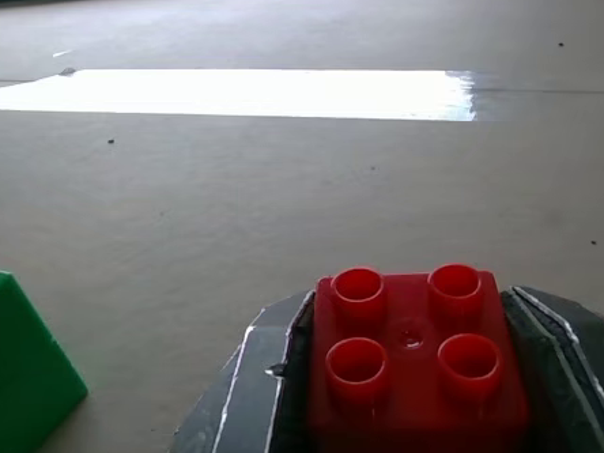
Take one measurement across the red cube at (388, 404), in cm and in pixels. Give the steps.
Real size ≈ 2.9 cm
Edges: (309, 406), (525, 403)
Apparent size = sqrt((525 - 309)^2 + (406 - 403)^2) = 216 px
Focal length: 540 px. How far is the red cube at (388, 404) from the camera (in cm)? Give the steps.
Distance = focal length * real size / apparent size = 540 * 2.9 / 216 = 7.2 cm
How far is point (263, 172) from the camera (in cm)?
19.4
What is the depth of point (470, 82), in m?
0.236
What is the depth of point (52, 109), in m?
0.269
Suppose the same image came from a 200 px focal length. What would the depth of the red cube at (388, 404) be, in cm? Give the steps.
Distance = focal length * real size / apparent size = 200 * 2.9 / 216 = 2.7 cm
